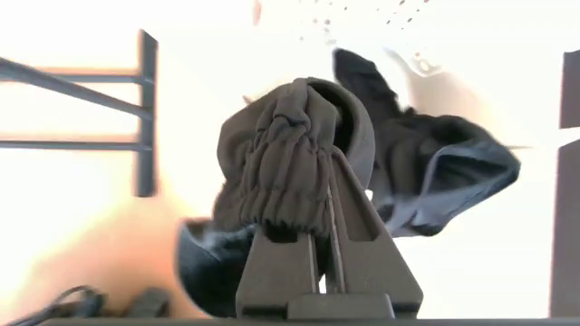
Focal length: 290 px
Seen from the camera, of the spot at pixel (498,161) and the spot at pixel (73,157) the further one is the spot at pixel (73,157).
The distance from the spot at pixel (105,49) to the spot at pixel (459,304) is 1105 mm.
The distance between the lens and the spot at pixel (459,289) is 724 mm.
The estimated depth of the spot at pixel (189,70) from the camera is 744 mm.
The spot at pixel (168,226) appears at a camera distance of 734 mm.
distance from the spot at pixel (498,161) to the spot at pixel (168,226) is roughly 693 mm
Relative to the camera, the spot at pixel (459,304) sits at a depth of 723 mm.
Looking through the camera, the spot at pixel (105,49) is about 748 mm away.
